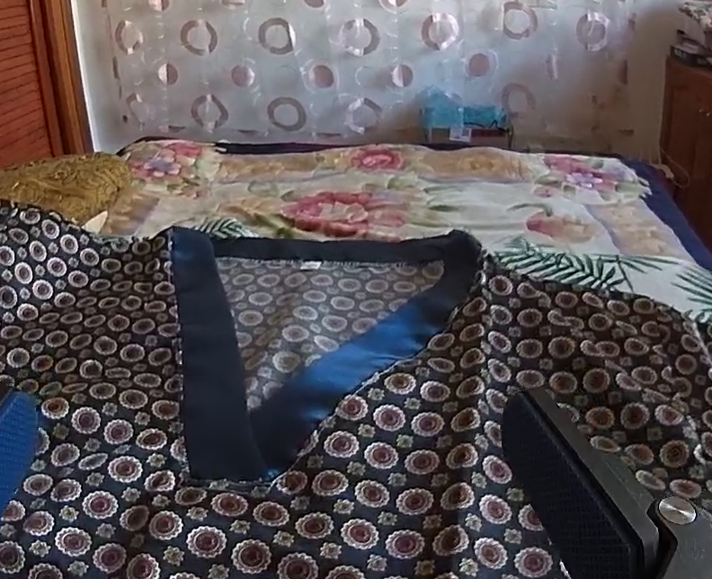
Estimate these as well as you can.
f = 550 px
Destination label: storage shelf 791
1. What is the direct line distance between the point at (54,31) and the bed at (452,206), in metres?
1.082
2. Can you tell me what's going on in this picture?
A patterned V-neck garment is spread out in front of the gripper, with a bed under a floral cover and a sheer curtain with circle designs behind it.
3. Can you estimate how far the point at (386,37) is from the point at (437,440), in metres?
1.958
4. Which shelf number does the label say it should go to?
The label says it should go to storage shelf 791.
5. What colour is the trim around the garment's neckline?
Dark blue
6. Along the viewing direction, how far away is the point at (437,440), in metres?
0.270
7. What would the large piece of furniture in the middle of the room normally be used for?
Sleeping or resting
